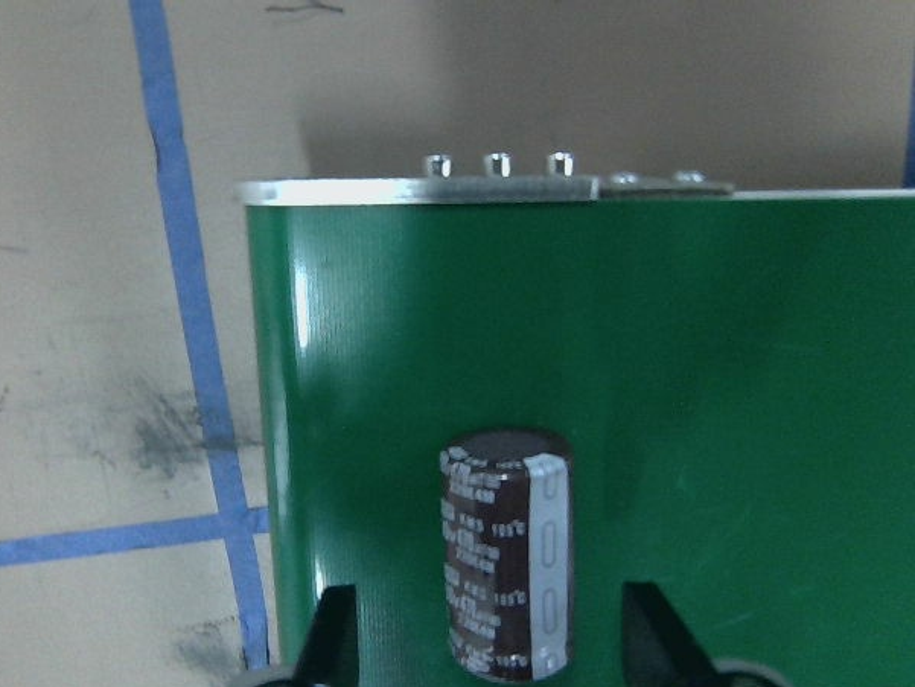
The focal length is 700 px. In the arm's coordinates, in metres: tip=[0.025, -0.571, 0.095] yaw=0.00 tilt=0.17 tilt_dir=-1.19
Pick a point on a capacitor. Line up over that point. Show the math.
Capacitor: at (507, 501)
Where the gripper would land: (481, 597)
Error right in the image ≈ 0.005 m
Error up in the image ≈ 0.026 m
Image right, in the arm's axes = (cos(yaw), sin(yaw)) = (cos(0.00), sin(0.00)) = (1.000, 0.000)
Image up, in the arm's axes = (-sin(yaw), cos(yaw)) = (0.000, 1.000)
Move = error right * image right + error up * image up = 0.005 * (1.000, 0.000) + 0.026 * (0.000, 1.000) = (0.005, 0.026) m
Target = tip + move = (0.025, -0.571) + (0.005, 0.026) = (0.030, -0.545) m
Distance to move = sqrt(0.005^2 + 0.026^2) = 0.026 m
Lined up before moving (within 0.02 m)? 0.026 >= 0.02, so no
